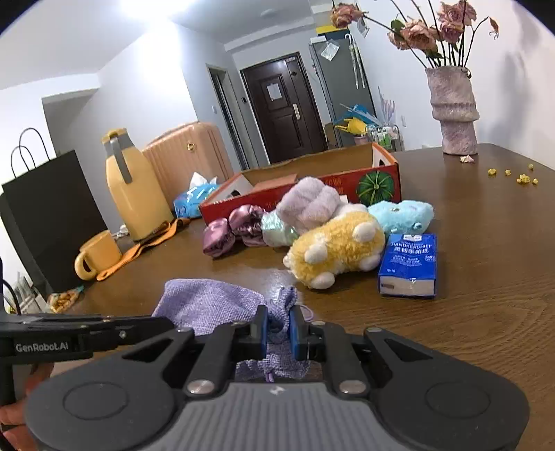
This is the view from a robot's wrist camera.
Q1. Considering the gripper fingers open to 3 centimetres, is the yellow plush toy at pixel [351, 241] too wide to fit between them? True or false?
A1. True

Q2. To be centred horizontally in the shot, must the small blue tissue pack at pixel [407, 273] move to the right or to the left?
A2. Left

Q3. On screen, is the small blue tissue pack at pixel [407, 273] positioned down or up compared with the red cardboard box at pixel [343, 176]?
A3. Down

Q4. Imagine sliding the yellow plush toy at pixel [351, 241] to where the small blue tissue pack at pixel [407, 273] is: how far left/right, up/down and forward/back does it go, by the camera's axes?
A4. 4.2 centimetres to the right, 2.8 centimetres down and 3.6 centimetres back

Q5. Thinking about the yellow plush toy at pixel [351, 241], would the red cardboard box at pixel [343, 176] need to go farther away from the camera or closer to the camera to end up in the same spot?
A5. Closer

